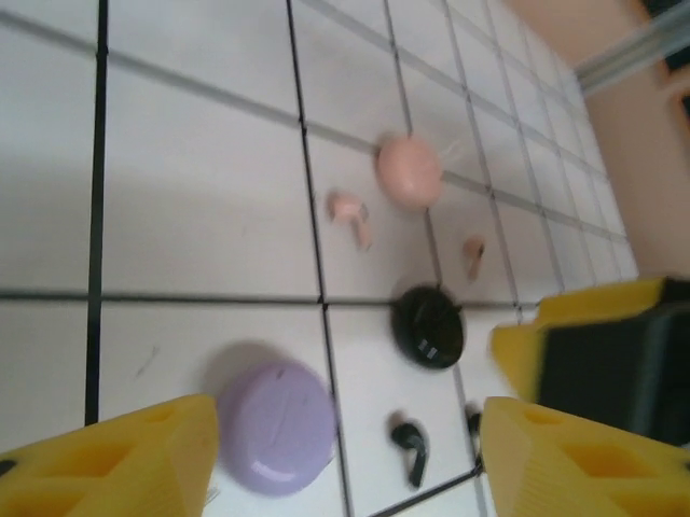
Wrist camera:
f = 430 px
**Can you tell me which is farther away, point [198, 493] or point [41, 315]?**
Point [41, 315].

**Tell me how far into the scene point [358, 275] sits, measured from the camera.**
About 0.231 metres.

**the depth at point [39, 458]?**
About 0.065 metres.

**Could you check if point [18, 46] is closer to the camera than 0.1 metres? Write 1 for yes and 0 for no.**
0

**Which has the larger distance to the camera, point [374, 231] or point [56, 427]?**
Point [374, 231].

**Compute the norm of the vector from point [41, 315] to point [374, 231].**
About 0.167 metres.

